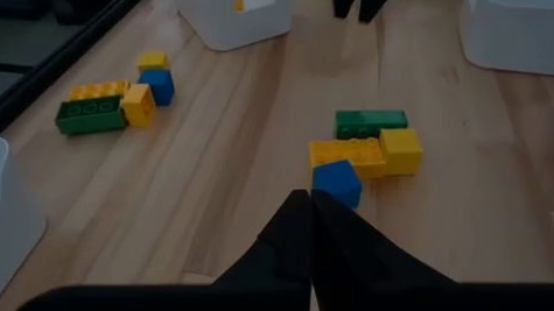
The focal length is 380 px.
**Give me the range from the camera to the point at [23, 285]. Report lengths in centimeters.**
27.5

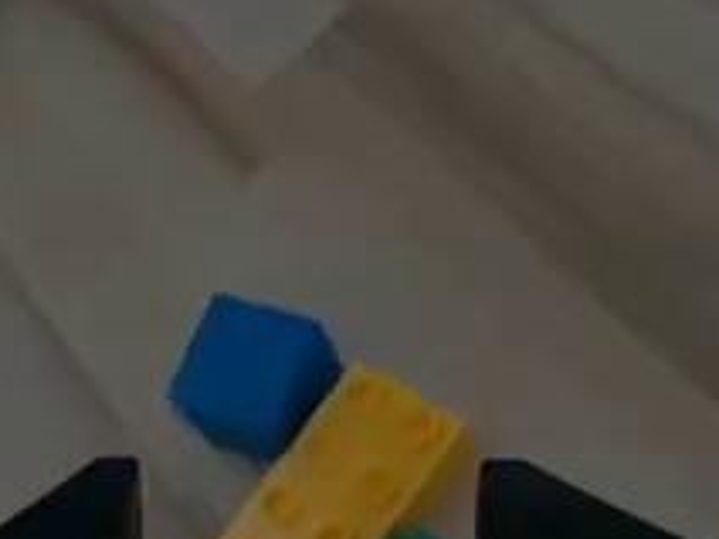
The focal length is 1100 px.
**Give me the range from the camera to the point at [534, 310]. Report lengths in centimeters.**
28.6

